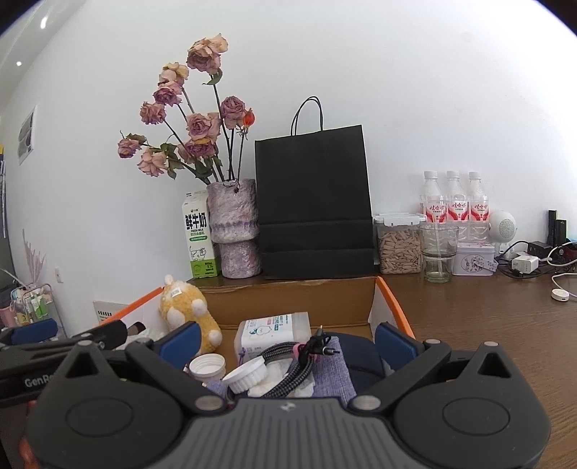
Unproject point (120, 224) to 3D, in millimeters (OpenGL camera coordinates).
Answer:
(-654, 141, -889)

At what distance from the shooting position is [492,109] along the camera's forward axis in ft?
1.562

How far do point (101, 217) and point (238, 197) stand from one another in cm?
73.7

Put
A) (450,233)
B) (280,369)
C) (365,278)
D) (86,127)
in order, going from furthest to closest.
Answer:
(86,127) > (450,233) > (365,278) > (280,369)

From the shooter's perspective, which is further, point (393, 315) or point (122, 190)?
point (122, 190)

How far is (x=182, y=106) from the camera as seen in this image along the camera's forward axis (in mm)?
705

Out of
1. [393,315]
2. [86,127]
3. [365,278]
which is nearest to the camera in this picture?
[393,315]

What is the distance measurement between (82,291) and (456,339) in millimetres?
1523

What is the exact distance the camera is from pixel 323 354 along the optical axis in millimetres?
200

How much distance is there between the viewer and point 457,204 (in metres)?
0.537

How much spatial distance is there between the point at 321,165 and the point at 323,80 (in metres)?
0.274

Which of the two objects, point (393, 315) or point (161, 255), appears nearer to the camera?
point (393, 315)

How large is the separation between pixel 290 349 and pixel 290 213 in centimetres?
39.7

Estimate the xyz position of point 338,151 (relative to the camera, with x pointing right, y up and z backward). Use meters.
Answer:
(0.105, 0.231, -0.529)

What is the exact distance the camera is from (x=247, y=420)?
50mm

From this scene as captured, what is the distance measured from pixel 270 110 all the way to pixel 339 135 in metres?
0.248

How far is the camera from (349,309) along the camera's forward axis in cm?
35.7

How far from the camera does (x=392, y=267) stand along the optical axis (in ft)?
1.839

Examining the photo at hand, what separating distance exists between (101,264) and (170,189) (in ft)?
1.801

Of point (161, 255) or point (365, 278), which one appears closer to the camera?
point (365, 278)

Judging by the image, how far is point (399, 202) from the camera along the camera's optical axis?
2.035 feet

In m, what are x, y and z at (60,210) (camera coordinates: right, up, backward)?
(-1.205, 0.262, -1.011)

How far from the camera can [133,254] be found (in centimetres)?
90.2
